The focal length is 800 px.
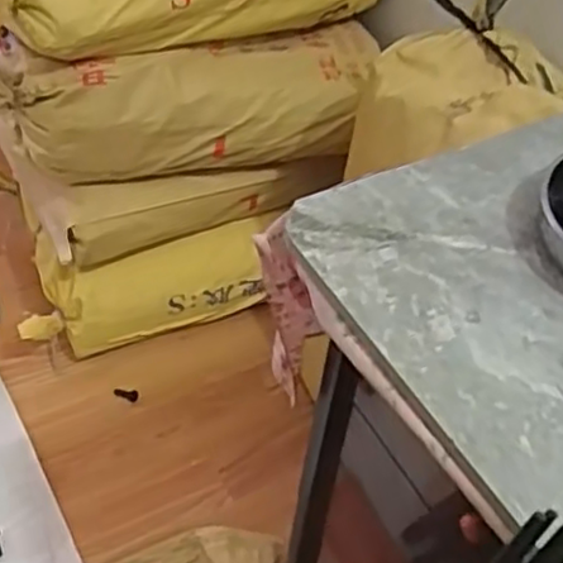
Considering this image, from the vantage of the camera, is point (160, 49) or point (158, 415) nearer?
point (160, 49)

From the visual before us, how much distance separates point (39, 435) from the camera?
4.164 ft

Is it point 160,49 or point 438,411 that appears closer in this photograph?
point 438,411

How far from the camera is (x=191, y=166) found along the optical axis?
1233mm

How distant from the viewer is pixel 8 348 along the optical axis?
4.601ft

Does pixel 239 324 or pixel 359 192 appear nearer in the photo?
pixel 359 192

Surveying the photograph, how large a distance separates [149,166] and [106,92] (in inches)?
5.29

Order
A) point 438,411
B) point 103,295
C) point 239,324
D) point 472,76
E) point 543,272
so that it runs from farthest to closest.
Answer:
point 239,324 > point 103,295 > point 472,76 > point 543,272 > point 438,411

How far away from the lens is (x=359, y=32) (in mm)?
1358

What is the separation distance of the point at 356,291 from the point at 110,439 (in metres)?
0.902

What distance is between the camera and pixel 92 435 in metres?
1.276

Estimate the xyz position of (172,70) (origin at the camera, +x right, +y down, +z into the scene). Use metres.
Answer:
(-0.156, -0.302, 1.132)

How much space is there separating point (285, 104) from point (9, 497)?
28.59 inches

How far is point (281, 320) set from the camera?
0.594 meters

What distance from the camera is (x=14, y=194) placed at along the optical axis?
5.073 feet

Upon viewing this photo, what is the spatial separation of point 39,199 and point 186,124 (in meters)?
0.274

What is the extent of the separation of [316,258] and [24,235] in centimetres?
125.4

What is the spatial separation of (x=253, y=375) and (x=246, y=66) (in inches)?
20.28

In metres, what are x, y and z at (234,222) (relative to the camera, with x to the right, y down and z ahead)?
(-0.080, -0.100, 1.345)

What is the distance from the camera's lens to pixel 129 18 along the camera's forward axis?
1025 millimetres

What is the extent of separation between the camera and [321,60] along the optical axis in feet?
4.157

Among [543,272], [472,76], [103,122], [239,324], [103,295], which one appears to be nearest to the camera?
[543,272]

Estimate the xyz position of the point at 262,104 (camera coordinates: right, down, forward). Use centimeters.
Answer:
(-3.0, -26.5, 120.0)
